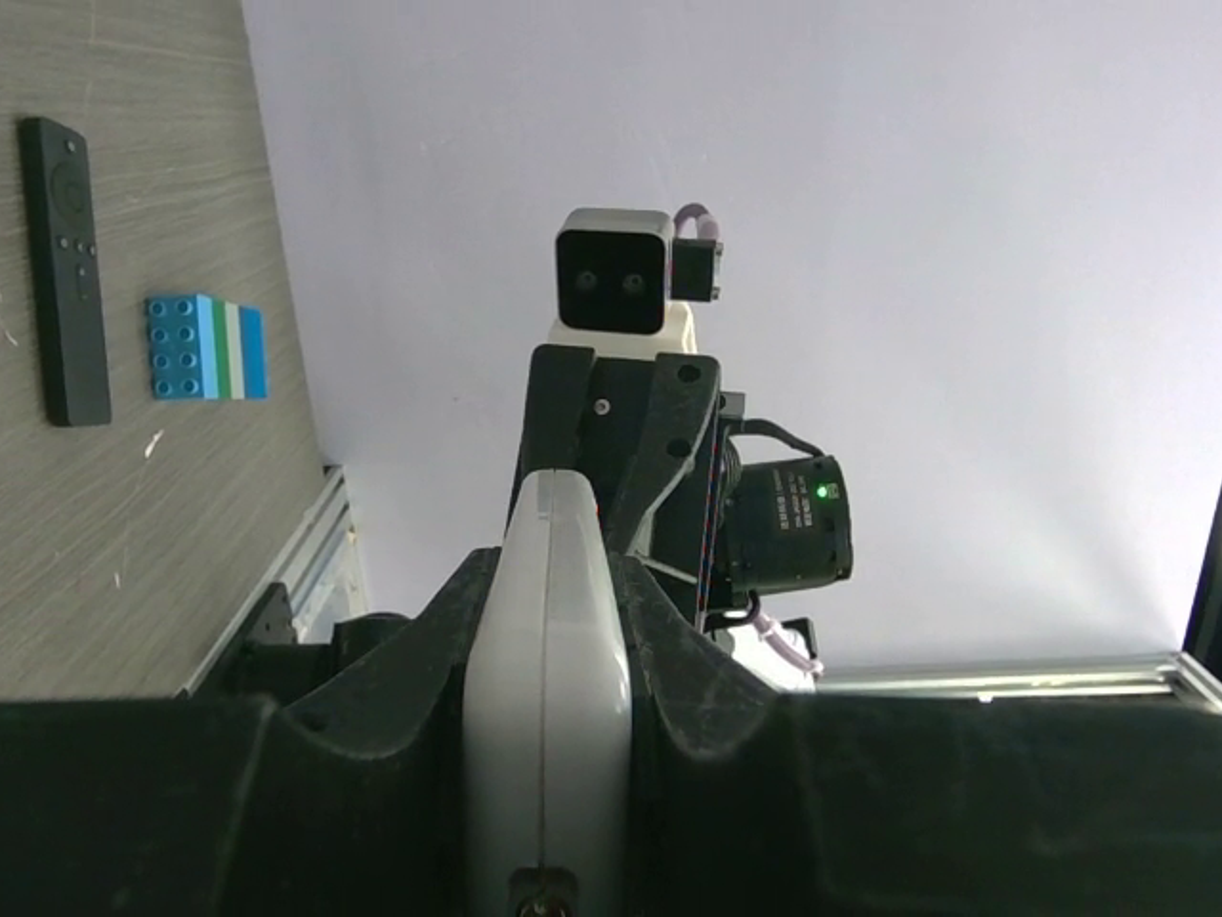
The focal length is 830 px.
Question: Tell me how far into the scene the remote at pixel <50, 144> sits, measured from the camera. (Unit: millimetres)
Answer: About 398 mm.

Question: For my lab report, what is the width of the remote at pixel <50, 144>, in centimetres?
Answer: Looks like 3.1 cm.

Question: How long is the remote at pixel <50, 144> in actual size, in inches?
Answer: About 5.9 in, I think.

